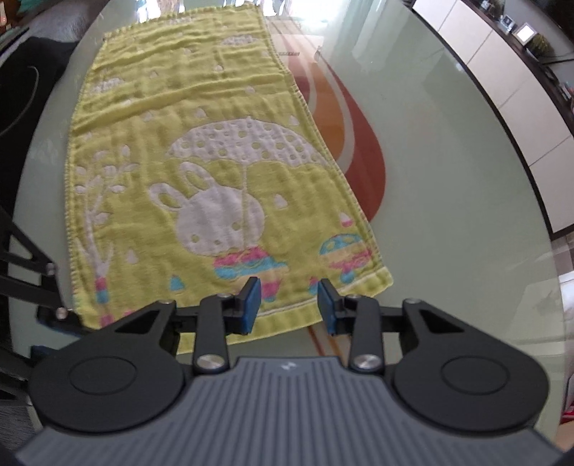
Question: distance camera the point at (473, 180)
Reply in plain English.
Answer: The distance from the camera to the point at (473, 180) is 264 mm.

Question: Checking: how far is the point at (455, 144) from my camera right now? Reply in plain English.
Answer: In this image, the depth of the point at (455, 144) is roughly 279 mm.

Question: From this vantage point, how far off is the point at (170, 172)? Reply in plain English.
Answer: The point at (170, 172) is at a depth of 206 mm.

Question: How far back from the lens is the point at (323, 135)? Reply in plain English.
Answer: The point at (323, 135) has a depth from the camera of 243 mm.

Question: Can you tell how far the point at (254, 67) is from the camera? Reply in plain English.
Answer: The distance between the lens and the point at (254, 67) is 261 mm.

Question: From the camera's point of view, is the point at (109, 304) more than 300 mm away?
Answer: no

